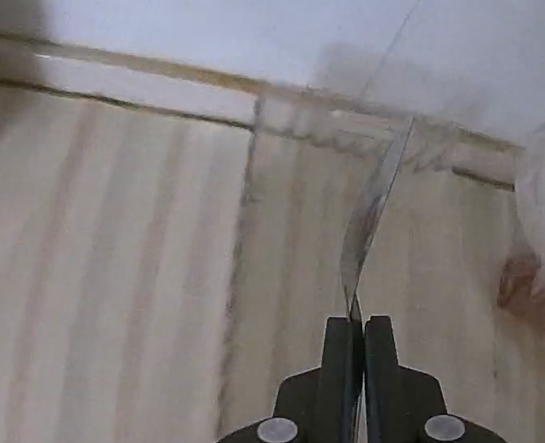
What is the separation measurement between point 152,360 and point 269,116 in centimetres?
20.9

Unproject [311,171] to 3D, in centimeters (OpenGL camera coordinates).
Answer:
(3.2, 4.1, -40.9)

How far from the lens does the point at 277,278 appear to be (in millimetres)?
371

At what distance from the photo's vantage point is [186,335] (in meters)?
0.344

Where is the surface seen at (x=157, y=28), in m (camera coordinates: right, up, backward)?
(-0.087, 0.138, -0.339)

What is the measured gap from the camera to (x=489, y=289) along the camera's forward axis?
39.7cm

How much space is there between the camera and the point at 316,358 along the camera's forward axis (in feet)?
1.162

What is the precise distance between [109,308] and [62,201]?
0.091 m

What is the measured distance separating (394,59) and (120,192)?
0.747 feet

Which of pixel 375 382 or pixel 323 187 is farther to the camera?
pixel 323 187

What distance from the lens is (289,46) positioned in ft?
1.115

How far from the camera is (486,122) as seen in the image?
1.250ft

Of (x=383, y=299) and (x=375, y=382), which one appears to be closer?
(x=375, y=382)

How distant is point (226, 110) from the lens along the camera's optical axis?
1.311ft

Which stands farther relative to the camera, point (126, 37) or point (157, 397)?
point (126, 37)

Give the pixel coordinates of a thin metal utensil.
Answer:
(376, 210)

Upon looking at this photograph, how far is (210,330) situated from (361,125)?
0.201 metres

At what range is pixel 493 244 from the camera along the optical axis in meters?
0.414
